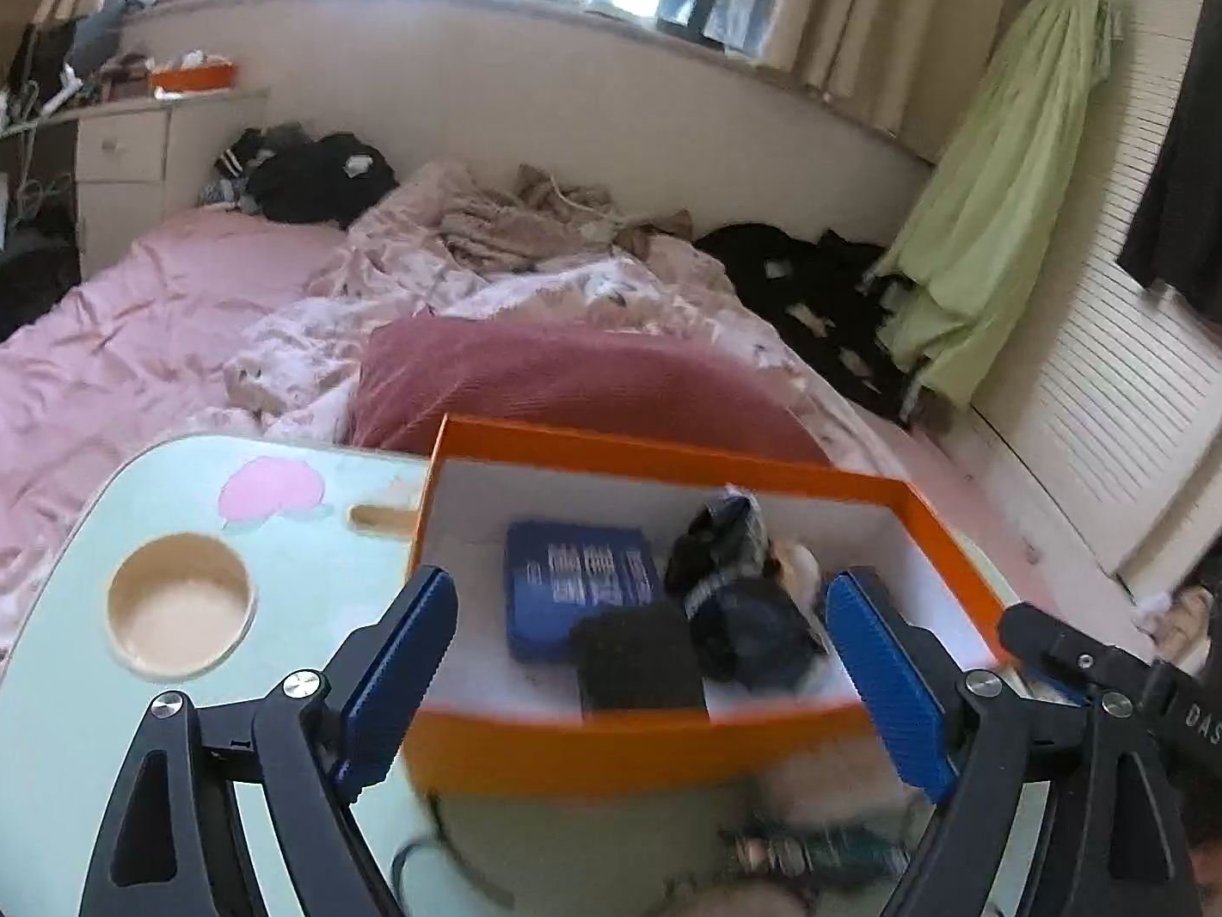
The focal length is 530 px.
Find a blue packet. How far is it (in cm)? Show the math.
Pixel: (576, 574)
Endpoints: (505, 591), (660, 591)
Span in the image = 660 − 505 = 155 px
Real span ≈ 6.1 cm
Depth = focal length × real span ÷ span in the image = 530 × 6.1 ÷ 155 = 20.9 cm
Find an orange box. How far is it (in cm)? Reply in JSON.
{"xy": [641, 751], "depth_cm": 11.9}
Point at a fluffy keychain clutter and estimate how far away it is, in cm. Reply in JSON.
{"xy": [813, 844], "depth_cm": 12.4}
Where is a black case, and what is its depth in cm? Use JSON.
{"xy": [636, 665], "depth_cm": 16.3}
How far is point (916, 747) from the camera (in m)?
0.064
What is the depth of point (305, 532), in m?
0.199
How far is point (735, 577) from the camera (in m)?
0.196
